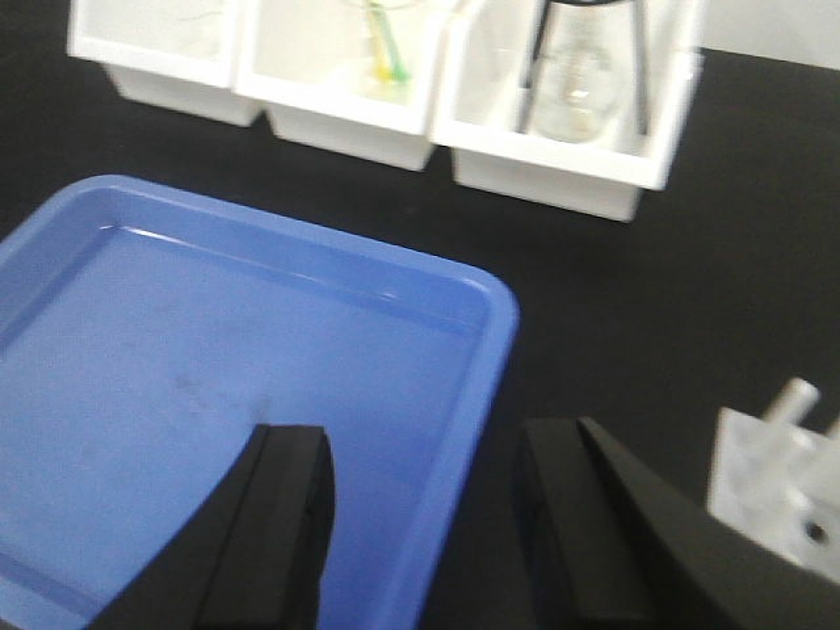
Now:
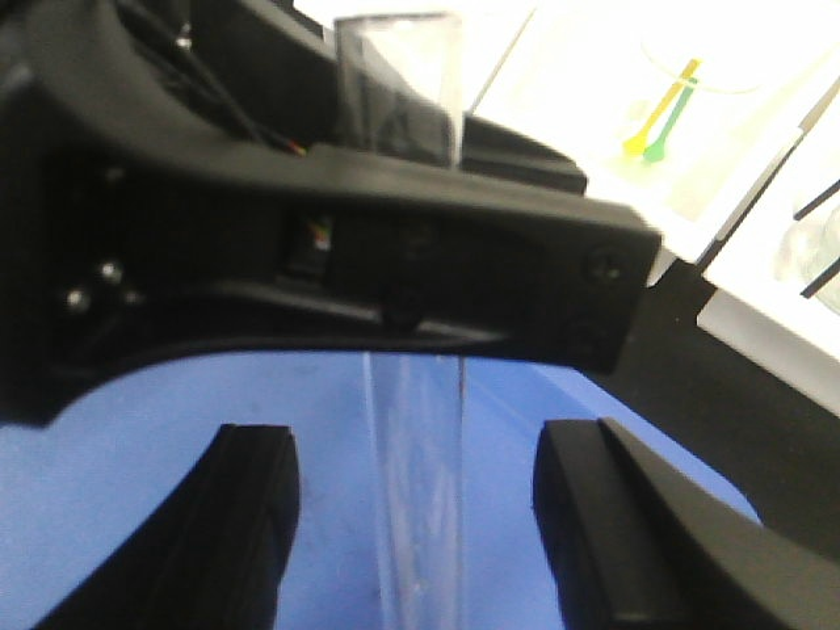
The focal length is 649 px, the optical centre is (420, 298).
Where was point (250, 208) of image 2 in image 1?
out of view
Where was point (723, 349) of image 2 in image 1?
[484, 195]
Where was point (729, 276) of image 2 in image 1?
[447, 135]
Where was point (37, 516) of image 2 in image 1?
out of view
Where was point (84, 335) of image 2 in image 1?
out of view
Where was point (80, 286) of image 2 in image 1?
out of view
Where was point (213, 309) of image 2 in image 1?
out of view
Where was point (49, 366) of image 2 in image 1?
out of view
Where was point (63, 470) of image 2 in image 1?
out of view
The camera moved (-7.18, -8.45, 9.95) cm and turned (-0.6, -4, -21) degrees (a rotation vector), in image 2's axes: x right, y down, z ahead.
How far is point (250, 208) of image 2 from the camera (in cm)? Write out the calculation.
Same point in image 1: out of view, so can't triangulate
Depth by eye ≈ 6.8 cm
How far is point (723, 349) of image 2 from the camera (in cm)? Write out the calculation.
Same point in image 1: (484, 195)
Lens distortion: small
With the camera's turn undone = (484, 195) rotated by (0.6, 4, 21) degrees = (564, 225)
Parallax in x = 564 − 723 = -159 px
Pixels from centre = 564 − 420 = 144 px
Depth = (focal length × move right − pixels from centre × move ahead) / parallax = (649 × (-7.18) − 144 × 9.95) / (-159) = (-4659.82 − 1432.8) / (-159) = -6092.62 / (-159) = 38.3 cm
